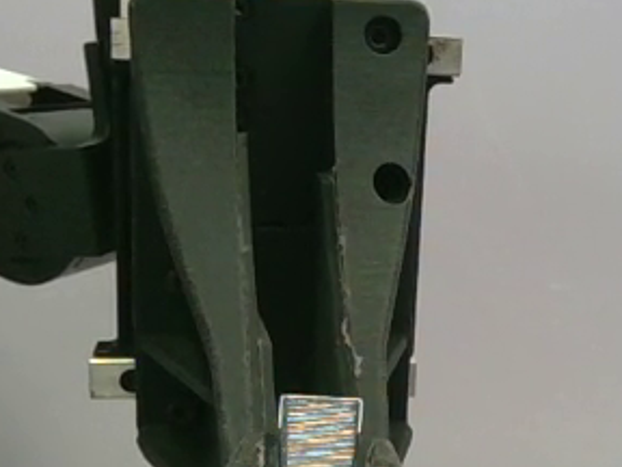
**I need to know: is the surface at <592, 455> over 2m from the camera?
(A) No
(B) Yes**
A

**I need to know: is the surface at <169, 48> over 0.43m from the camera?
(A) Yes
(B) No**
B

**I need to know: is the surface at <439, 180> over 0.4m from the camera?
(A) Yes
(B) No**
A

**I need to know: is the surface at <560, 234> over 1m from the camera?
(A) No
(B) Yes**
A

**I need to know: is the surface at <301, 78> over 0.4m from the camera?
(A) Yes
(B) No**
B

